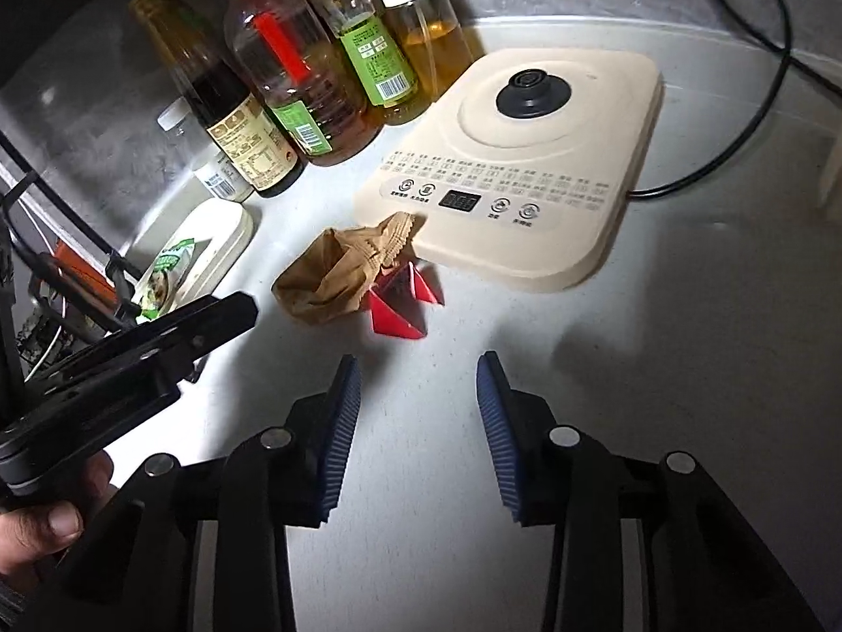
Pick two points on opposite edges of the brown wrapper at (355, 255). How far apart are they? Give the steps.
Physical size ≈ 9.2 cm
Endpoints: (292, 316), (402, 212)
Size in pixels = √((402 - 292)² + (316 - 212)²) = 151 px
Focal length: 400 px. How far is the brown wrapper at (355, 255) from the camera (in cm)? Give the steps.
Distance = focal length × physical size / size in pixels = 400 × 9.2 / 151 = 24.4 cm
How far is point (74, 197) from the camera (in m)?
0.318
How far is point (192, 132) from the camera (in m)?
0.361
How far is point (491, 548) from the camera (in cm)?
13.6
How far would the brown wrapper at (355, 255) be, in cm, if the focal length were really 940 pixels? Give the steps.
Distance = focal length × physical size / size in pixels = 940 × 9.2 / 151 = 57.3 cm
